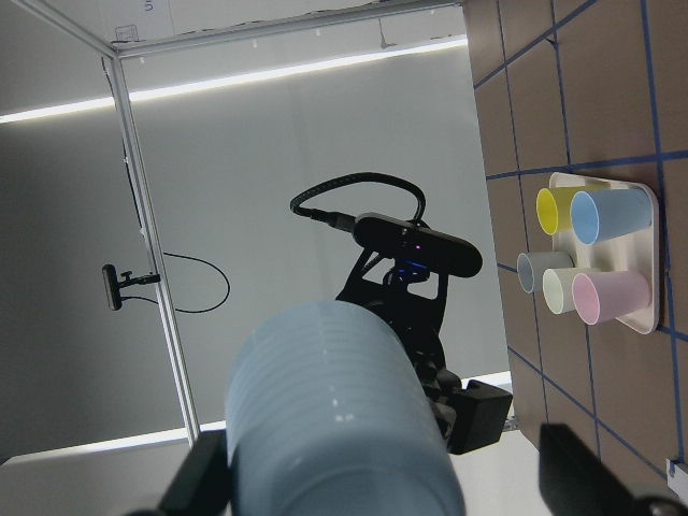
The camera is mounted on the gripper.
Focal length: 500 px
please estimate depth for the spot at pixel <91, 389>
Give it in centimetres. 206.9 centimetres
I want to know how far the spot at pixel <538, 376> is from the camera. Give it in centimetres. 122.0 centimetres
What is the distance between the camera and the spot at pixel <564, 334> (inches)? 40.3 inches
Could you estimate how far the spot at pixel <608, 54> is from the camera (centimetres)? 71.4 centimetres
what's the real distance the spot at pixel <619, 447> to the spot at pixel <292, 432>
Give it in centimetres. 95.1 centimetres
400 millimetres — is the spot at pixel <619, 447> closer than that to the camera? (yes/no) no
